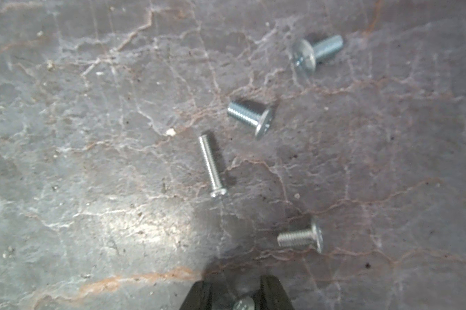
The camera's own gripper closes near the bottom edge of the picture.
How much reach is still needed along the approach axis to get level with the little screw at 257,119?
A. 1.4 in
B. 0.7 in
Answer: B
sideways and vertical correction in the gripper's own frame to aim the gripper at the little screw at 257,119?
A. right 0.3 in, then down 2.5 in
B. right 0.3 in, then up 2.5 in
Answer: B
